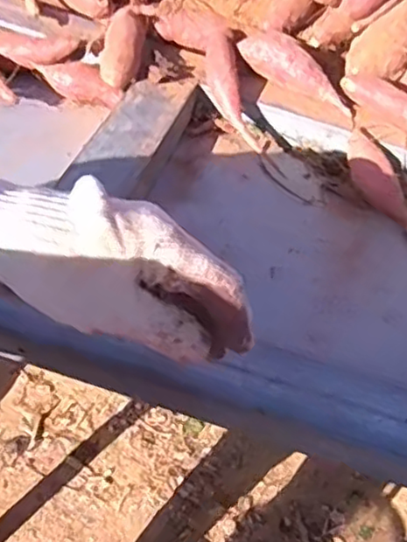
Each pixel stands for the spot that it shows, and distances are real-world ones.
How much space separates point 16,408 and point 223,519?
1.634ft

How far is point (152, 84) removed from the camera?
63.6 centimetres

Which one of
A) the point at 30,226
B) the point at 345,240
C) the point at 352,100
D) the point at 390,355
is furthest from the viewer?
the point at 352,100

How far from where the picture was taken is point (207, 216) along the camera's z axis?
1.905 ft

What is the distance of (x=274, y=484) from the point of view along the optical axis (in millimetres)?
1289

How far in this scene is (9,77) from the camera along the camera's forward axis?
2.060 ft

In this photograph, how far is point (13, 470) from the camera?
135.5 centimetres

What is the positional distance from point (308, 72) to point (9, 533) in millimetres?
1103

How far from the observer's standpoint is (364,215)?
2.016 ft

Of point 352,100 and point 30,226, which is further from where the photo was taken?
point 352,100

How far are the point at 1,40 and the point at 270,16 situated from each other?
28.1cm

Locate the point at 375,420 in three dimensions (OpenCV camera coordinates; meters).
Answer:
(0.113, 0.098, 0.413)

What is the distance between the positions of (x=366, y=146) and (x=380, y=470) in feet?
1.091

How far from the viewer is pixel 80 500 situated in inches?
51.35

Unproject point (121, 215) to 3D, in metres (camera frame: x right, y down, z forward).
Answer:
(-0.038, -0.026, 0.315)

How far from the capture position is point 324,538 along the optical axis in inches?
48.07

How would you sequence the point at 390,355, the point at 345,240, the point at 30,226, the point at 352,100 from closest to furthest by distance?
the point at 30,226, the point at 390,355, the point at 345,240, the point at 352,100

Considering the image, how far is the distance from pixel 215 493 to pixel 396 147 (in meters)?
0.877

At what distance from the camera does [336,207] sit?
62.0 centimetres

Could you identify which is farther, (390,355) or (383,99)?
(383,99)

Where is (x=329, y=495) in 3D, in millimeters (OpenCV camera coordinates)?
(253, 451, 1266)

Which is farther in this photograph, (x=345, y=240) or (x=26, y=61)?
(x=26, y=61)

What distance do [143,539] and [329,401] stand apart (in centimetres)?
95.7
